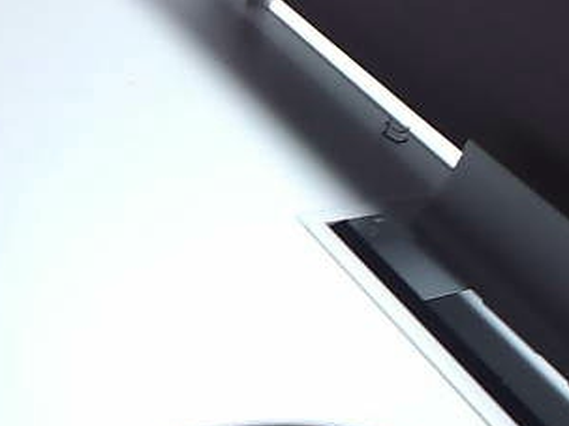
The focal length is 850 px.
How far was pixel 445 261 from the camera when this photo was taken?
1.673 feet

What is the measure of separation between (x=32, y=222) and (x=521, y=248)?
272mm

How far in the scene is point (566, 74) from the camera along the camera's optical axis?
19.59 inches

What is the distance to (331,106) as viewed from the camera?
2.148 feet

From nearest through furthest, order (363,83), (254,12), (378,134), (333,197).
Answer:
1. (333,197)
2. (378,134)
3. (363,83)
4. (254,12)

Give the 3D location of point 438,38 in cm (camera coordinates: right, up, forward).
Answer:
(10.4, 11.7, 58.2)

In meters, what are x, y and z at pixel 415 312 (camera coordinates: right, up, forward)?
(0.072, -0.054, 0.462)

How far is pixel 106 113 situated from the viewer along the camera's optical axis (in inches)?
22.08

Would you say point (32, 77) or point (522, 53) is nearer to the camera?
point (522, 53)

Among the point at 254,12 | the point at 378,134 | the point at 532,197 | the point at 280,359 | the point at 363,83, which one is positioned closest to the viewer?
the point at 280,359

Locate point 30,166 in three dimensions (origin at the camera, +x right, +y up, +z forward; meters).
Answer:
(-0.138, 0.025, 0.493)

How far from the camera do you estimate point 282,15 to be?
777 mm

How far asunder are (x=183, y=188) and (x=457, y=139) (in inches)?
7.63

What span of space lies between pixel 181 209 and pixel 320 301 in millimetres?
99

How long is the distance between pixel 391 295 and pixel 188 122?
19.3 centimetres

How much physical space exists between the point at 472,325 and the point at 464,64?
0.190 m

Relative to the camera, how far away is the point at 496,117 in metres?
0.548

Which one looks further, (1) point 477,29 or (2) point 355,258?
(1) point 477,29

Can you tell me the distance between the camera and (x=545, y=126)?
51.4 centimetres

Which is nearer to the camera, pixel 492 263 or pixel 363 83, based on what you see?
pixel 492 263

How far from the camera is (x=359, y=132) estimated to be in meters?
0.630

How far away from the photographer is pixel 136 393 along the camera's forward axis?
36.9 cm

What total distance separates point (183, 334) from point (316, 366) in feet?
0.213
